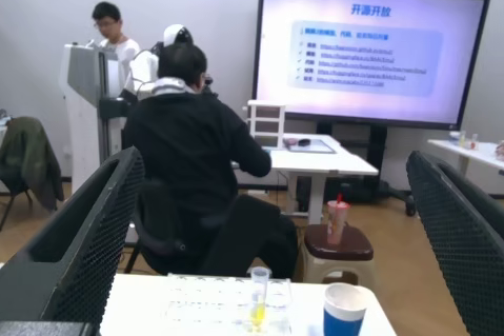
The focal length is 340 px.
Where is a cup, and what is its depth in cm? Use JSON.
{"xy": [344, 310], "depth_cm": 55.0}
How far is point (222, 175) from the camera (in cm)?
130.2
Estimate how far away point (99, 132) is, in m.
2.167
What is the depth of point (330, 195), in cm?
328.9
